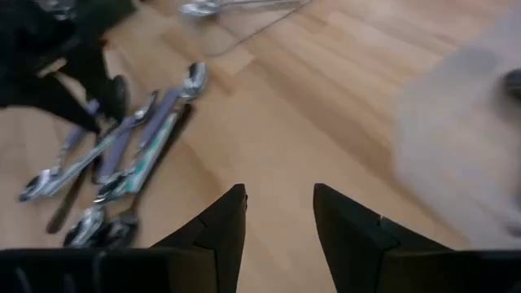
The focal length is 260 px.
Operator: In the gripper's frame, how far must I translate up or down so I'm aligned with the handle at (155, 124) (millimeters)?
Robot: 30 mm down
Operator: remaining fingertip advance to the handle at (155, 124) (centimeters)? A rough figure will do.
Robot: 21 cm
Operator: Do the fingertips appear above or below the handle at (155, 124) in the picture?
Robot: below
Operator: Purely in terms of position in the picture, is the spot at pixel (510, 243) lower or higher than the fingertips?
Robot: lower
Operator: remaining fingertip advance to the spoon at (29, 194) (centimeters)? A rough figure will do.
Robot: 17 cm
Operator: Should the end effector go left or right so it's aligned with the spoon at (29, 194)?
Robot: left
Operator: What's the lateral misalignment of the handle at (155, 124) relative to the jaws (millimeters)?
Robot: 136 mm to the left
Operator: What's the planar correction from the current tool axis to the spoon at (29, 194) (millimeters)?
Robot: 280 mm to the left, 103 mm down
